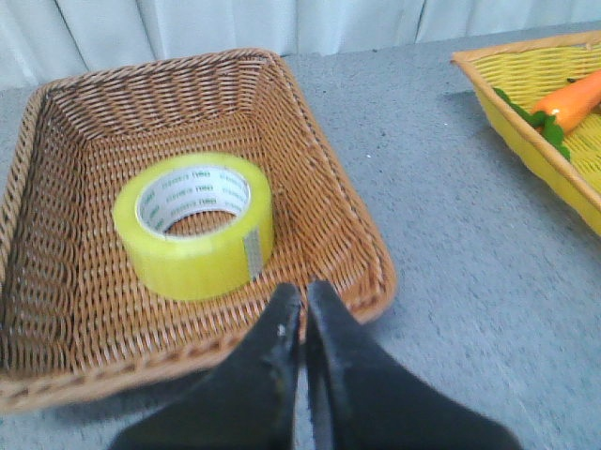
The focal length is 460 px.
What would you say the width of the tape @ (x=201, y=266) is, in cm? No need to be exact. about 10 centimeters
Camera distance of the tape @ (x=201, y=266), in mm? about 299 millimeters
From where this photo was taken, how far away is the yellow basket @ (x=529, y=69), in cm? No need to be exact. about 49 centimeters
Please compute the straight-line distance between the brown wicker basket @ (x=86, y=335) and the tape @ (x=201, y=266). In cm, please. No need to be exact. about 9 centimeters
